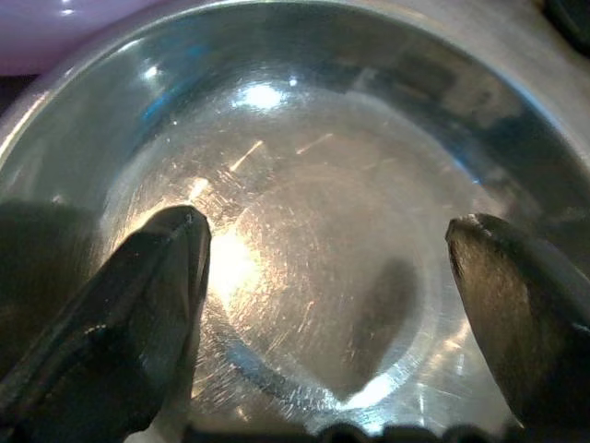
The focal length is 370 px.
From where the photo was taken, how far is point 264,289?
0.110 metres

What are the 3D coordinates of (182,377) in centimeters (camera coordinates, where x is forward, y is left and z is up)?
(9.2, 2.7, -4.0)

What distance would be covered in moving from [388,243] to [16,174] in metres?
0.109

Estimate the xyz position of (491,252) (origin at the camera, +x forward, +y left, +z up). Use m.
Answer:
(0.074, -0.039, -0.007)

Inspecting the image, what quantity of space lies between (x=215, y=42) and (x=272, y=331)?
0.085 metres

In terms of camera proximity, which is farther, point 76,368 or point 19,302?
point 19,302

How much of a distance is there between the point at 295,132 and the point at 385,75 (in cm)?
3.6

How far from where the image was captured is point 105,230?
0.099m

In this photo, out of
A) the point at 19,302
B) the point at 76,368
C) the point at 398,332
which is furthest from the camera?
the point at 398,332

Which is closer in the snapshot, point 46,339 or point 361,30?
point 46,339

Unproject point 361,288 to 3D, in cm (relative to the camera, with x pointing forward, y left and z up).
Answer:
(11.5, -2.1, -2.2)

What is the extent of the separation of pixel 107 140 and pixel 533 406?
4.49 inches

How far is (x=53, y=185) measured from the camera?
3.54 inches

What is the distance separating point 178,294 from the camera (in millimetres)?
77

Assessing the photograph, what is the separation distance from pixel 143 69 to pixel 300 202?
6.0 cm

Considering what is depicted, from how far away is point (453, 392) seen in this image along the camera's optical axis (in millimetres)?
104

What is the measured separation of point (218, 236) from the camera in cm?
12.0

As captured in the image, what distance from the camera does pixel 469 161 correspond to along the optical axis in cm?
13.5

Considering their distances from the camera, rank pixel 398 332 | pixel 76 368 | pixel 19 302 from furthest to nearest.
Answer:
1. pixel 398 332
2. pixel 19 302
3. pixel 76 368

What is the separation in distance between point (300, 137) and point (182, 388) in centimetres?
8.7

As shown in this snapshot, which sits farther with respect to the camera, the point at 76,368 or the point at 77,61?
the point at 77,61

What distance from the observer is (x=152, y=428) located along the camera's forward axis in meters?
0.076

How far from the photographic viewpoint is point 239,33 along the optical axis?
0.111 m
